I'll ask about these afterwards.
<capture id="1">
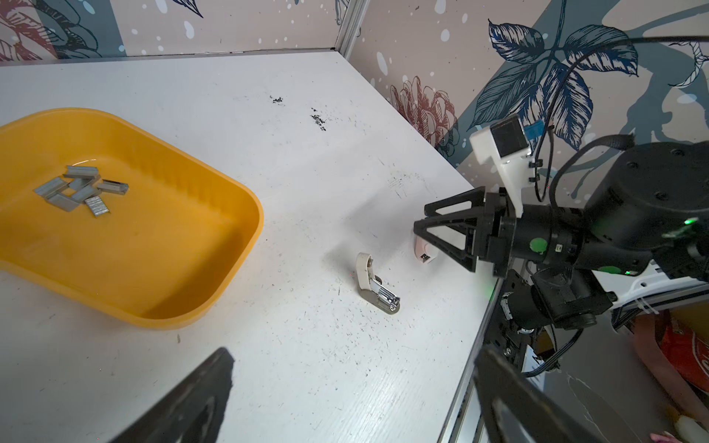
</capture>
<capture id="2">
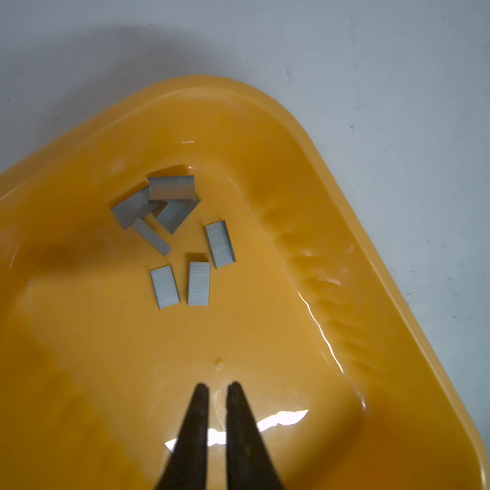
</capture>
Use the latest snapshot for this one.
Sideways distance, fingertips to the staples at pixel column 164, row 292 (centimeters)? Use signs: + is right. -2.8
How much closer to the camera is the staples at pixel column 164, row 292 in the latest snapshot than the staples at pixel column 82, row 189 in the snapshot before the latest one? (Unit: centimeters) 12.5
